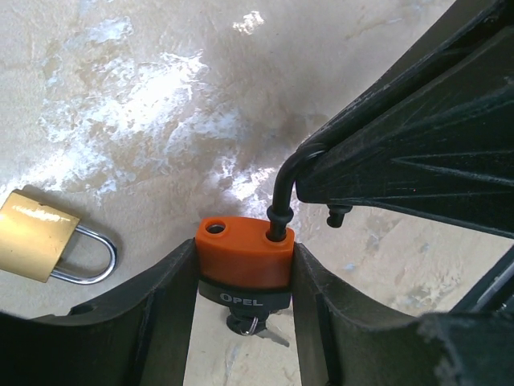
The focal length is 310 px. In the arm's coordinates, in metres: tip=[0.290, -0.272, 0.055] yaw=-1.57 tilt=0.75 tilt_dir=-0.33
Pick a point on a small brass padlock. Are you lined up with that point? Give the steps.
Small brass padlock: at (36, 231)
Spot straight below the gripper: (244, 247)
Offset right in the image ≈ -0.094 m
Offset up in the image ≈ 0.008 m
Image right, in the arm's axes = (cos(yaw), sin(yaw)) = (cos(-1.57), sin(-1.57)) = (0.001, -1.000)
Image up, in the arm's axes = (-sin(yaw), cos(yaw)) = (1.000, 0.001)
Move = offset right × image right + offset up × image up = -0.094 × (0.001, -1.000) + 0.008 × (1.000, 0.001) = (0.008, 0.094) m
Target = tip + move = (0.290, -0.272) + (0.008, 0.094) = (0.298, -0.178) m
Distance to move = √(0.008² + 0.094²) = 0.094 m
Lined up (within 0.02 m)? 0.094 ≥ 0.02, so no
